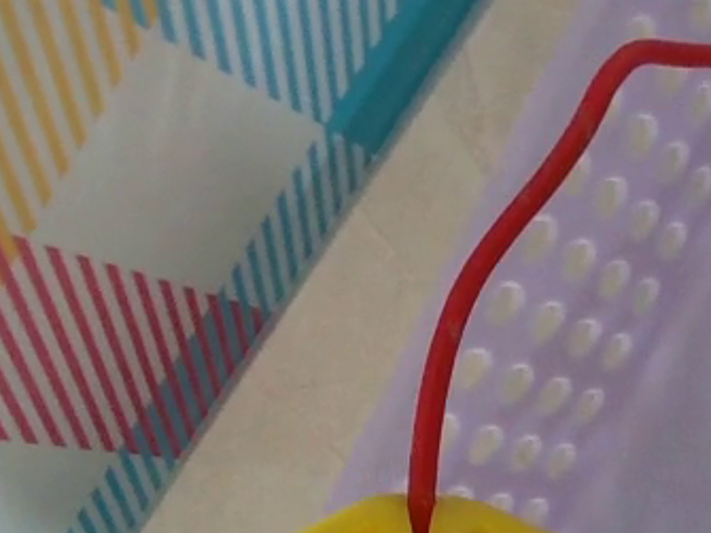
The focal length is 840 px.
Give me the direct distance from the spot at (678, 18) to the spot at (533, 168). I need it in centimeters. 4.6 centimeters
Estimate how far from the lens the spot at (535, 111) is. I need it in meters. 0.156 meters
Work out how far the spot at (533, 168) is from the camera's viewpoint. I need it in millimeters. 157 millimeters
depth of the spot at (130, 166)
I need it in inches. 12.4 inches
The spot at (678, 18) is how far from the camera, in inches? 6.5 inches
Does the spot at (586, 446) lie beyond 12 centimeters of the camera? yes
